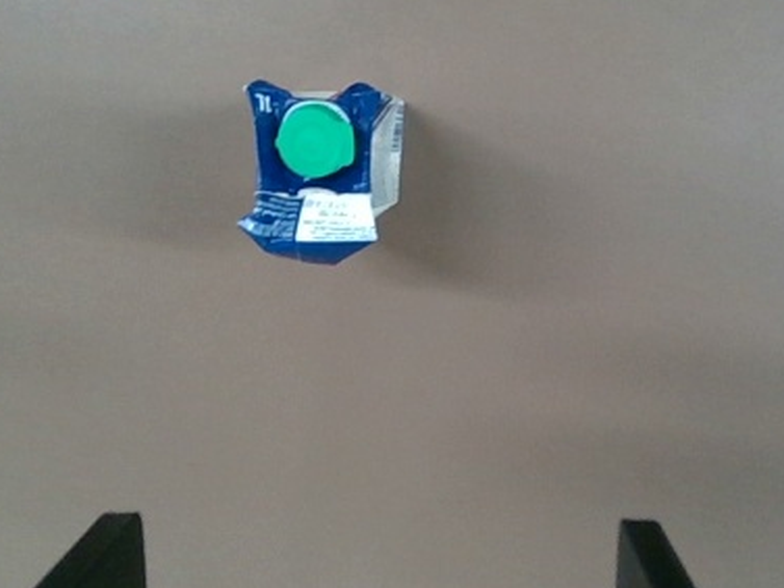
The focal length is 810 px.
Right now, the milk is 0.216 m from the gripper tips.
